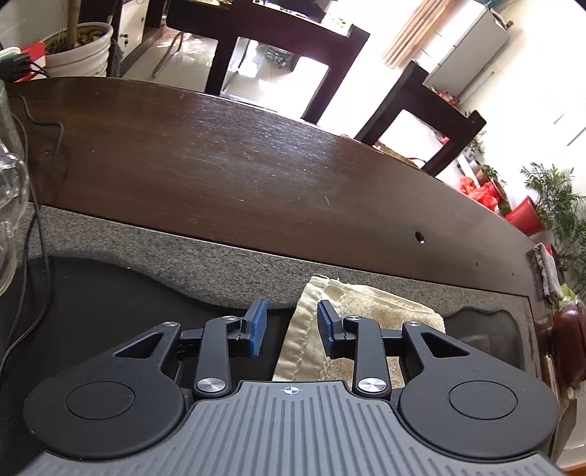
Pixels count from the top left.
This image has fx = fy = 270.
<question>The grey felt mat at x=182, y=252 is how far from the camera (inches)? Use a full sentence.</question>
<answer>The distance from the camera to the grey felt mat at x=182, y=252 is 7.9 in.</answer>
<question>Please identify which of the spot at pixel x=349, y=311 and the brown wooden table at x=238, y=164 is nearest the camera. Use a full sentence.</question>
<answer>Measured from the camera, the closer of the spot at pixel x=349, y=311 and the brown wooden table at x=238, y=164 is the spot at pixel x=349, y=311.</answer>
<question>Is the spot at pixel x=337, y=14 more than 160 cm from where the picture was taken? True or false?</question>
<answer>true</answer>
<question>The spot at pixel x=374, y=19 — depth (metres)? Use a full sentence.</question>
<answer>The range from the camera to the spot at pixel x=374, y=19 is 2.345 m.</answer>
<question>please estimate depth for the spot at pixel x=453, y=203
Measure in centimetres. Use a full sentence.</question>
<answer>The distance from the camera to the spot at pixel x=453, y=203 is 43.1 cm.</answer>
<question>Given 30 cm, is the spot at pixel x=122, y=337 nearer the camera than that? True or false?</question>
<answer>true</answer>
